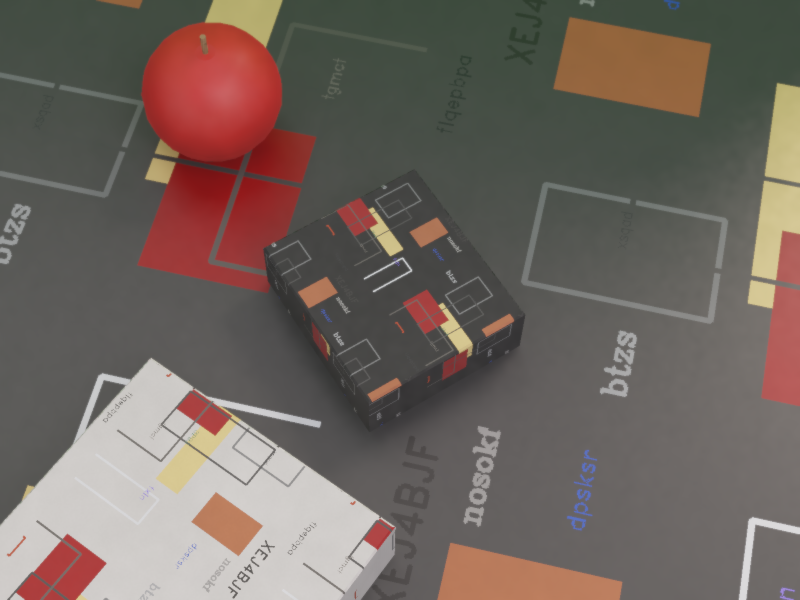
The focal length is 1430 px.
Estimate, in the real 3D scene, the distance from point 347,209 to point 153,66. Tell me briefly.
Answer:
The Euclidean distance from point 347,209 to point 153,66 measures 0.10 m.
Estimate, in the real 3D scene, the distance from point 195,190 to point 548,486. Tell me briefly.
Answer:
The Euclidean distance from point 195,190 to point 548,486 measures 0.20 m.
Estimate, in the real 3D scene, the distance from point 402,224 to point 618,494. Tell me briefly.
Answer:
The Euclidean distance from point 402,224 to point 618,494 measures 0.14 m.
